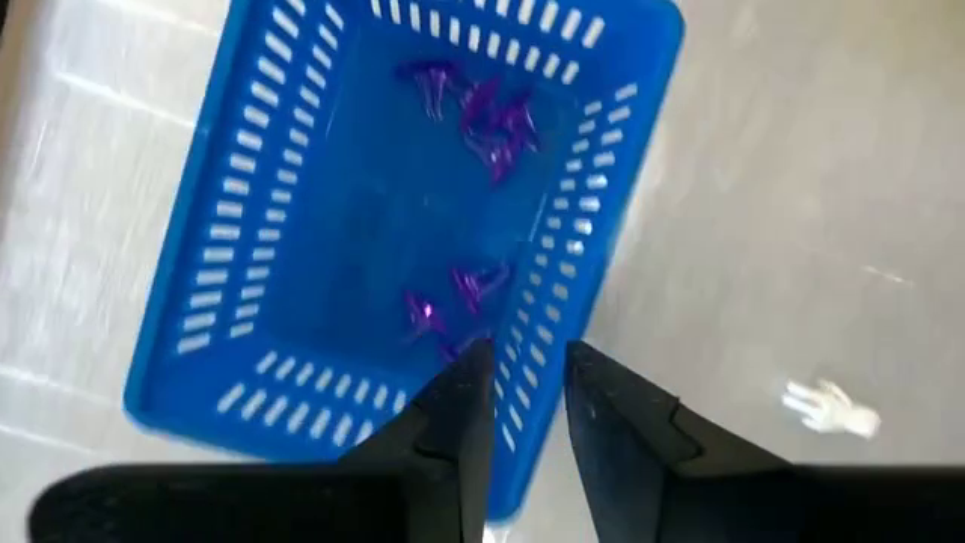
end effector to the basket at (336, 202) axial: 0.084 meters.
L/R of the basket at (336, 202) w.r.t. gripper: Left.
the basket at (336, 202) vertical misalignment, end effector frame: Up: 0.019 meters.
